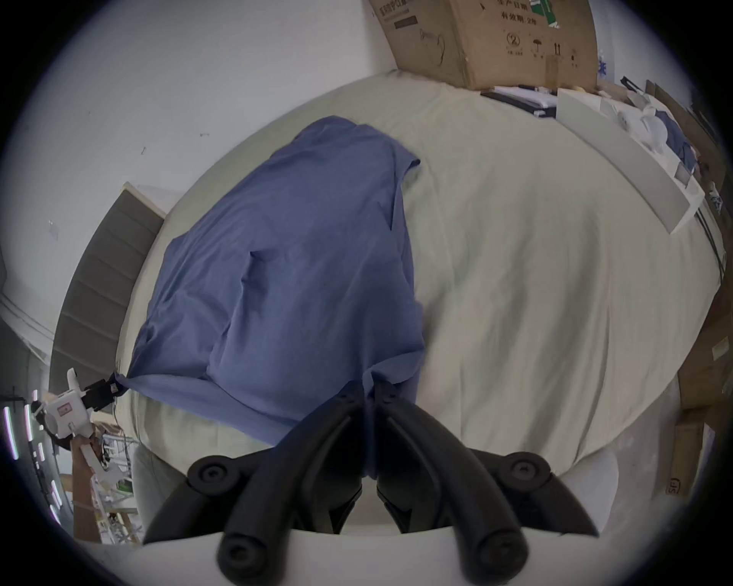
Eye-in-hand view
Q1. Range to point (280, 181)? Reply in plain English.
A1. That's 0.30 m.

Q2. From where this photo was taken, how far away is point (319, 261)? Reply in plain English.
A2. Point (319, 261) sits about 0.20 m away.

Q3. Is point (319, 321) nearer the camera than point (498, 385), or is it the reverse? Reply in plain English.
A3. The nearer one is point (498, 385).

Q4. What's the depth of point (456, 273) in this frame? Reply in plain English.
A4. Roughly 0.15 m from the viewpoint.

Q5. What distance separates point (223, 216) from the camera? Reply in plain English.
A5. 0.33 m.

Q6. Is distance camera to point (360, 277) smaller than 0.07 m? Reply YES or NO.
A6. NO

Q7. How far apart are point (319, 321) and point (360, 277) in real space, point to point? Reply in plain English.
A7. Close to 0.05 m.

